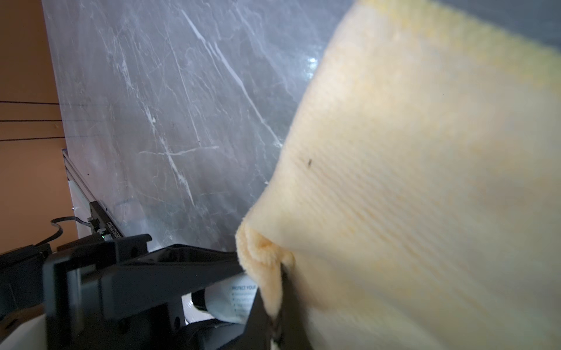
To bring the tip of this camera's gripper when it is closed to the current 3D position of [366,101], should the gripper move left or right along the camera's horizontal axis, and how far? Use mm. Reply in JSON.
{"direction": "right", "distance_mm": 27}

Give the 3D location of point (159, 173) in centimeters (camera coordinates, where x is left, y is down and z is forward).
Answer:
(11.7, 0.3, 20.1)

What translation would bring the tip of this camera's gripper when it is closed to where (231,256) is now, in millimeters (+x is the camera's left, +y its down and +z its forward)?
(27, -1, 27)

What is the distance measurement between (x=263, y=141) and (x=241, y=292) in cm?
8.0

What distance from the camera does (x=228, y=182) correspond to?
141mm

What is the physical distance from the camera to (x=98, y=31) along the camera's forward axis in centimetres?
22.7

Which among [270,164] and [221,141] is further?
[221,141]

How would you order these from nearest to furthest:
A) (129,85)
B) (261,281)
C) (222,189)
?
(261,281), (222,189), (129,85)

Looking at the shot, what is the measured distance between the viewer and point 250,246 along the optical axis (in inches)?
3.64

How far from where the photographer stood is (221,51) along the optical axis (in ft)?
0.403

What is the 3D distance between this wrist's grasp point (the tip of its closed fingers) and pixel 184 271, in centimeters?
4.6

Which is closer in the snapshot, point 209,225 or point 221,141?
point 221,141

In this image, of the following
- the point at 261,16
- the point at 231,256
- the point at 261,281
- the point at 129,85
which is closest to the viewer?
the point at 261,281

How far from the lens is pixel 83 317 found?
9.0 cm

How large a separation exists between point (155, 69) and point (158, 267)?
0.501 feet

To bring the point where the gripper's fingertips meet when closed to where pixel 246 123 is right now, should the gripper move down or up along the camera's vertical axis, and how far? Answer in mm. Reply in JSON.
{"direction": "up", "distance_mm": 78}

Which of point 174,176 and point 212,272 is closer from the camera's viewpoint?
point 212,272

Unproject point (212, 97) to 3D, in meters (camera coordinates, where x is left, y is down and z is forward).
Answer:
(0.042, -0.046, 0.135)

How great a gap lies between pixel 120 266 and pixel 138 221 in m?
0.199

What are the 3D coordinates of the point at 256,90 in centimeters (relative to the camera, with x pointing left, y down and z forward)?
(1.0, -4.3, 11.3)

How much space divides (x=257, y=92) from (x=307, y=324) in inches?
4.30

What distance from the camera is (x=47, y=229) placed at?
20.16 inches

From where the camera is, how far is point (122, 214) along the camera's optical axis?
297 millimetres

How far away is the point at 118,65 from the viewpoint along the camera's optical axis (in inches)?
8.34

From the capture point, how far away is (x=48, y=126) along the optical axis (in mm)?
444

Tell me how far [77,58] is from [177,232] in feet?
0.978

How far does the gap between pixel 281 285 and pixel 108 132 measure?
1.018 ft
